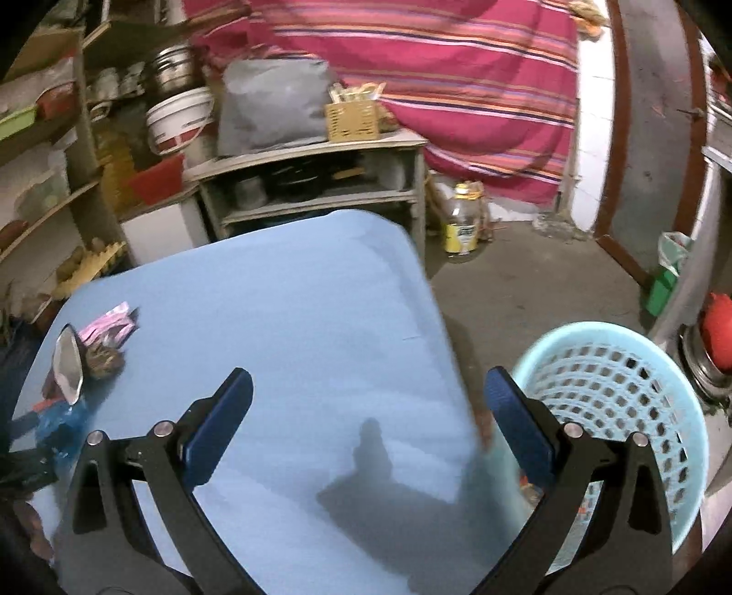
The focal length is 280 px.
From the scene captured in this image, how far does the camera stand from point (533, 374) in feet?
0.605

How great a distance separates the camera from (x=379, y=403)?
199 millimetres

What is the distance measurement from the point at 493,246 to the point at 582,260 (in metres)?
0.512

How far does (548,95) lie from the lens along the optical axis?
0.909 m

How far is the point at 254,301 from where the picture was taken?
30.5 cm

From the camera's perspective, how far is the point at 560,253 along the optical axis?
1.193 metres

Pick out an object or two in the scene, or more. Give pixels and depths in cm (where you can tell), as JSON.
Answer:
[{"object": "grey bag", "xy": [269, 105], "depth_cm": 73.0}, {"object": "oil bottle", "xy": [462, 224], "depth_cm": 110.0}, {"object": "light-blue basket", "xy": [618, 402]}, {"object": "white bucket", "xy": [178, 118], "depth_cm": 74.7}, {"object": "green bin", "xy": [662, 278]}]

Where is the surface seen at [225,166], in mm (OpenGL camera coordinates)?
(-449, 401, -764)

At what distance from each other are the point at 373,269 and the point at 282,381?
0.553 ft

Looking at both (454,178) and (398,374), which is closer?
(398,374)

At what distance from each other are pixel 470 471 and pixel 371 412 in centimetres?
8.4

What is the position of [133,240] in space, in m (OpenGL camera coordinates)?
(-0.847, 0.186, -0.762)

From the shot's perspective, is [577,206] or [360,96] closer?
[360,96]

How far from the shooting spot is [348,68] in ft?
2.892

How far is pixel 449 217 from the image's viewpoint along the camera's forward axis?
44.09 inches

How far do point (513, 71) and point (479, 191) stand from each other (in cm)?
64.3

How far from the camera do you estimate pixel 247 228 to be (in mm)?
1023

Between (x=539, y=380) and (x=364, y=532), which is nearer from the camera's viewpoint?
(x=364, y=532)
